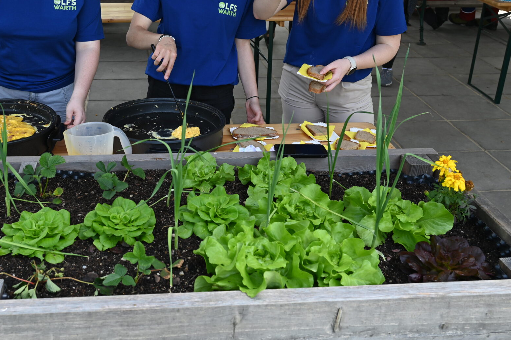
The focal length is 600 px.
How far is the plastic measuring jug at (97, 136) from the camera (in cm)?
187.8
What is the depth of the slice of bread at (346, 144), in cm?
211.5
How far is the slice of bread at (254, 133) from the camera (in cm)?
225.4
